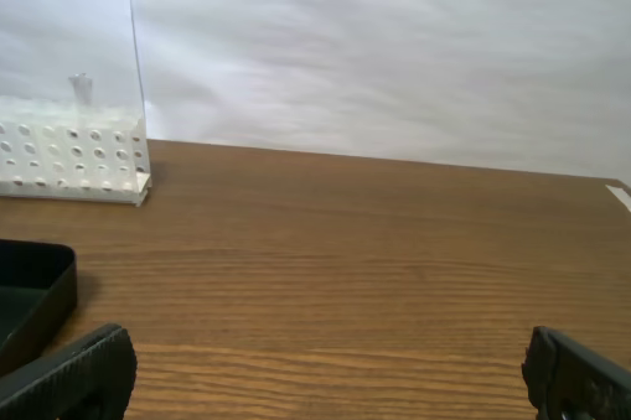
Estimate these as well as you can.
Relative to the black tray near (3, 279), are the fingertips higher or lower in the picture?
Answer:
Lower.
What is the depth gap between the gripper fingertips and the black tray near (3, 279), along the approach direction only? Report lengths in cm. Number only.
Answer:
16
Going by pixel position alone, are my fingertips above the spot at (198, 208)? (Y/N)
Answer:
N.
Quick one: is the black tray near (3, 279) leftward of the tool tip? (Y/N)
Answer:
Y.
